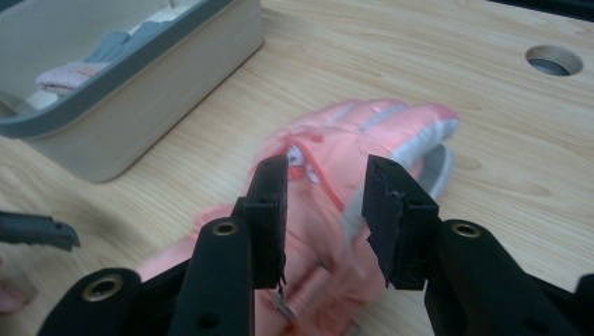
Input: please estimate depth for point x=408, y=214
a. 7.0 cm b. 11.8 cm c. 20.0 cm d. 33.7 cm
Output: a
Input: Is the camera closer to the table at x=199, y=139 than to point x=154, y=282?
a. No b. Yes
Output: a
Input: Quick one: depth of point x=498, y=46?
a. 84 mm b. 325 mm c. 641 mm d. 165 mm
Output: b
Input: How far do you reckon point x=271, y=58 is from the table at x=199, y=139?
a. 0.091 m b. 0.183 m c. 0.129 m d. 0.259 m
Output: c
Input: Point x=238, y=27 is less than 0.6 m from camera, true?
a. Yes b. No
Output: a
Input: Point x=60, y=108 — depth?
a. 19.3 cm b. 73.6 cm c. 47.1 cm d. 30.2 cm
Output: a
